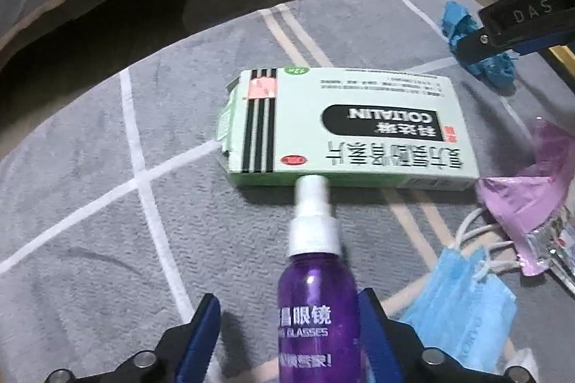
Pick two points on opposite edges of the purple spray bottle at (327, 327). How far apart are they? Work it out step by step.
Real span ≈ 3.1 cm
Opposite edges: (278, 329), (359, 327)
Span in the image = √((359 - 278)² + (329 - 327)²) = 81 px
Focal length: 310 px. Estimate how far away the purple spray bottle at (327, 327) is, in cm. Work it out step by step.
Distance = focal length × real span / span in the image = 310 × 3.1 / 81 = 11.9 cm
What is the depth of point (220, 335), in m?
0.130
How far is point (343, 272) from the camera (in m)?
0.117
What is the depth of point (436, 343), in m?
0.104
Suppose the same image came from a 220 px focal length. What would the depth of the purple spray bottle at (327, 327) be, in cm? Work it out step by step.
Distance = focal length × real span / span in the image = 220 × 3.1 / 81 = 8.4 cm
